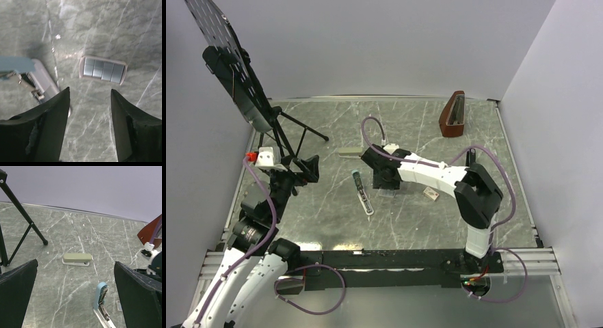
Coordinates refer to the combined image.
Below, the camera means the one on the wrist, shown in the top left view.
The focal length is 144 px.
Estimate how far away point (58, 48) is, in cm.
19.3
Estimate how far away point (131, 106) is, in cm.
9.5
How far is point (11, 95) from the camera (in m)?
0.235
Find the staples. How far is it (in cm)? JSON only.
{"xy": [102, 70], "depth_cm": 19.2}
